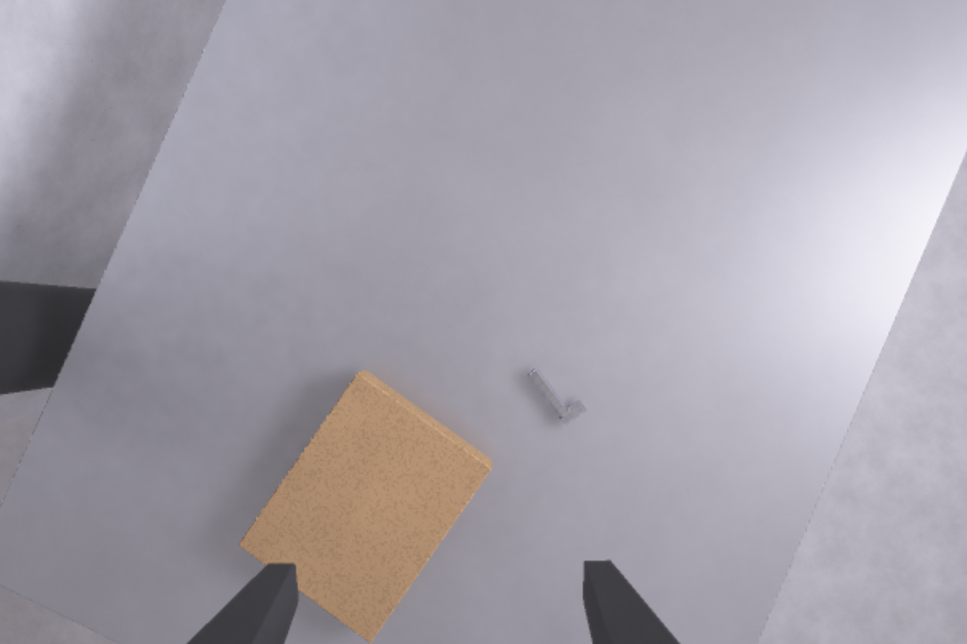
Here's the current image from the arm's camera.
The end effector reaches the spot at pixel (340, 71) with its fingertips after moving 9 centimeters to the left, 16 centimeters up and 32 centimeters forward.
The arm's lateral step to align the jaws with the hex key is 6 centimeters to the right.
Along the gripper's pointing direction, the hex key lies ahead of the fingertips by 25 centimeters.
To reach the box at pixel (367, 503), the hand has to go left.
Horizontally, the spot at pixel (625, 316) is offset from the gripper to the right.
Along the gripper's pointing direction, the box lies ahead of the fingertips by 22 centimeters.
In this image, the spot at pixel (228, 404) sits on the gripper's left.
